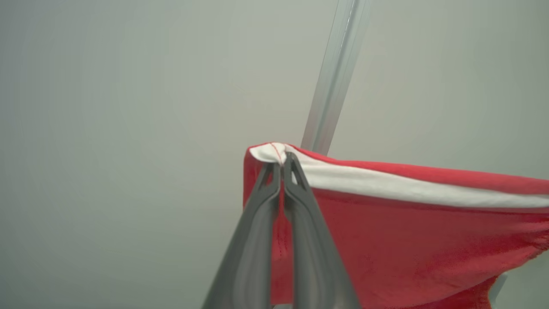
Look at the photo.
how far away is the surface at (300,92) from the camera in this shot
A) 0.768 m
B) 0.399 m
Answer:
B
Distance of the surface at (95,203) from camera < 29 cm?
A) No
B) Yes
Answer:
A
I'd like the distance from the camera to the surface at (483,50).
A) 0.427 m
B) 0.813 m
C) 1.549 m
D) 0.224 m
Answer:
A
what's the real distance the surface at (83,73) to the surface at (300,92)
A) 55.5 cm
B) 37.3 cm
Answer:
B
